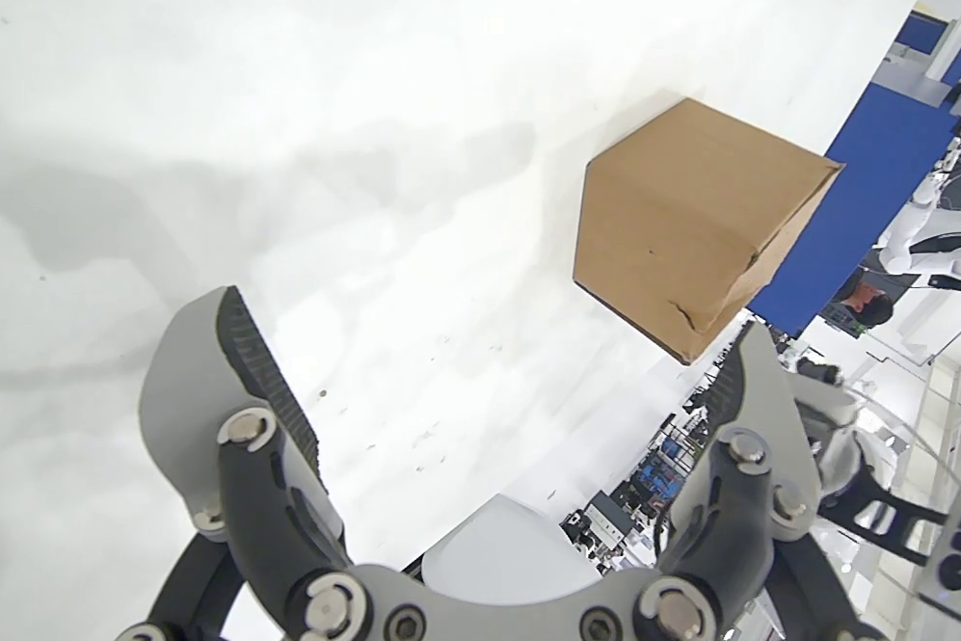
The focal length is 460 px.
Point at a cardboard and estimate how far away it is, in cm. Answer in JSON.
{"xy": [695, 209], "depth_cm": 18.6}
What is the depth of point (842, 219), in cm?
103.3
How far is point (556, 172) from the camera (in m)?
0.194
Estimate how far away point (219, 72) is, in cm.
8.8
